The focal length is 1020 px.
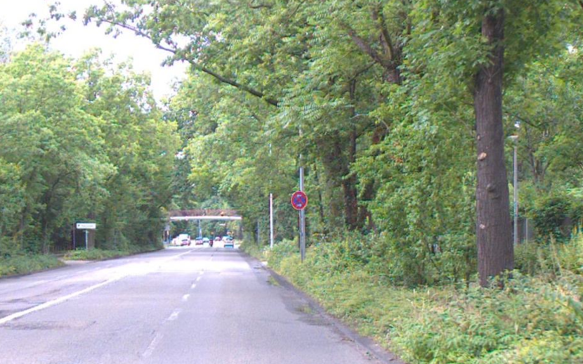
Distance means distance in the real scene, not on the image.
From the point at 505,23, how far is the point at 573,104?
19699 millimetres

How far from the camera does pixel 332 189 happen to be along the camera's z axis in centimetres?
3404

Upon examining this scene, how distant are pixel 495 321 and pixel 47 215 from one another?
54154 mm

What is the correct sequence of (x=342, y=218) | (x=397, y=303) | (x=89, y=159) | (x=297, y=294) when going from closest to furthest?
(x=397, y=303), (x=297, y=294), (x=342, y=218), (x=89, y=159)

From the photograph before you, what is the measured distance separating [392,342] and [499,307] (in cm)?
294

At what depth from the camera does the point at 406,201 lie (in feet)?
59.4

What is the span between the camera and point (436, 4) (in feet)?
41.6

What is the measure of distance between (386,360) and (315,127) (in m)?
15.8

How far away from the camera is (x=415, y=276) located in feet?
68.5

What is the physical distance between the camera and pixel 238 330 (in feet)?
55.9

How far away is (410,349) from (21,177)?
156 feet

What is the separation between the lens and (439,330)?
410 inches

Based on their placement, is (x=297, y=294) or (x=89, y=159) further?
(x=89, y=159)

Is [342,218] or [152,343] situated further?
[342,218]

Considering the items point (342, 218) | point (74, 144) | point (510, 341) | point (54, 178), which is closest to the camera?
point (510, 341)

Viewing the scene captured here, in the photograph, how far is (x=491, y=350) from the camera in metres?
10.2

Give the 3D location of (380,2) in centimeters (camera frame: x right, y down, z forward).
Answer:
(181, -348, 2115)

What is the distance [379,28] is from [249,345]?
969 centimetres

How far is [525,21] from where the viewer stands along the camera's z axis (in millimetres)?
12466

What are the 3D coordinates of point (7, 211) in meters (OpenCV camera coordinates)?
(-13.30, 1.31, 47.52)

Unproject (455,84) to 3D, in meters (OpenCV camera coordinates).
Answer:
(2.06, -1.16, 12.99)

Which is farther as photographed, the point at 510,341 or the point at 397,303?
the point at 397,303

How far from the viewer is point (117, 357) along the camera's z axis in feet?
42.1
